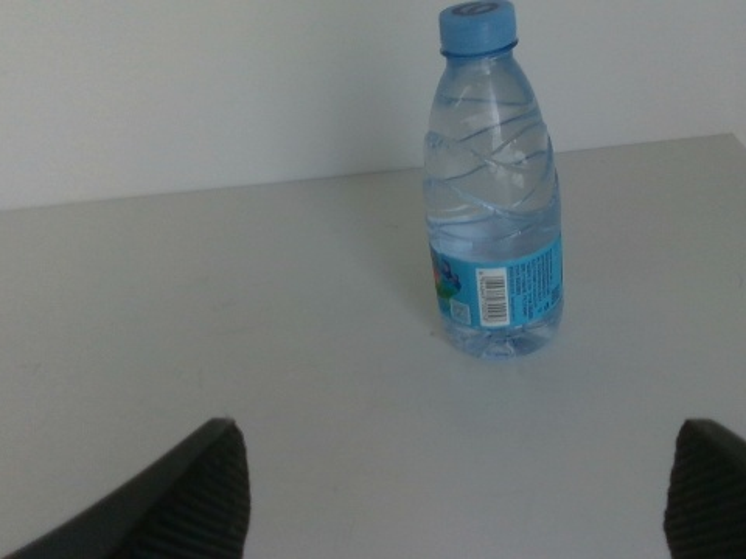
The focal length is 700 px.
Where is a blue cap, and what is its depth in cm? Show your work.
Pixel: (465, 39)
Endpoints: (440, 31), (514, 25)
Apparent size = sqrt((514 - 440)^2 + (31 - 25)^2) = 74 px
Real size: about 3.0 cm
Depth = focal length * real size / apparent size = 700 * 3.0 / 74 = 28.4 cm
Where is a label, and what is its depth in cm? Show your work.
Pixel: (493, 294)
Endpoints: (437, 290), (561, 279)
Apparent size = sqrt((561 - 437)^2 + (290 - 279)^2) = 124 px
Real size: about 5.9 cm
Depth = focal length * real size / apparent size = 700 * 5.9 / 124 = 33.3 cm
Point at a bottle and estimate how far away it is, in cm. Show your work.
Pixel: (490, 176)
Endpoints: (423, 186), (554, 173)
Apparent size = sqrt((554 - 423)^2 + (186 - 173)^2) = 132 px
Real size: about 5.8 cm
Depth = focal length * real size / apparent size = 700 * 5.8 / 132 = 30.8 cm
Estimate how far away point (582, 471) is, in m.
0.288
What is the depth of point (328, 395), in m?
0.350
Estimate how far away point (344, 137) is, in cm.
54.9
